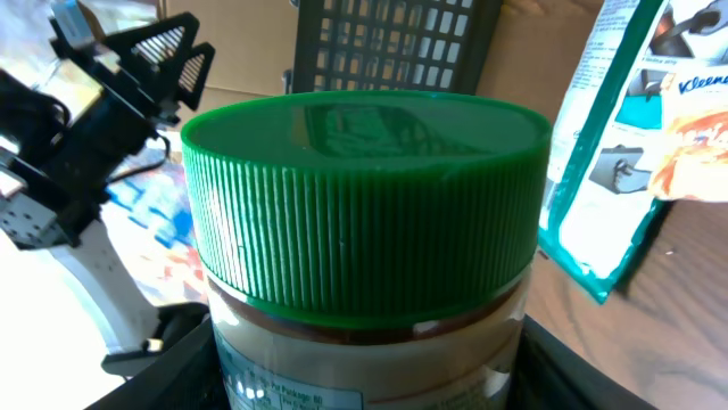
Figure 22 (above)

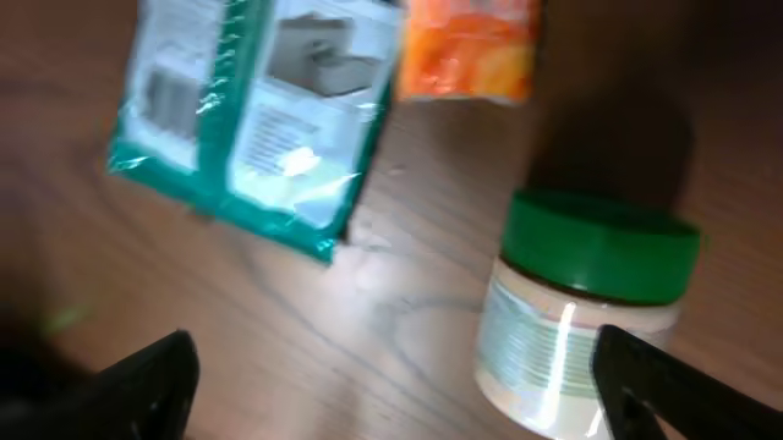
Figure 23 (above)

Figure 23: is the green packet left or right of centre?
left
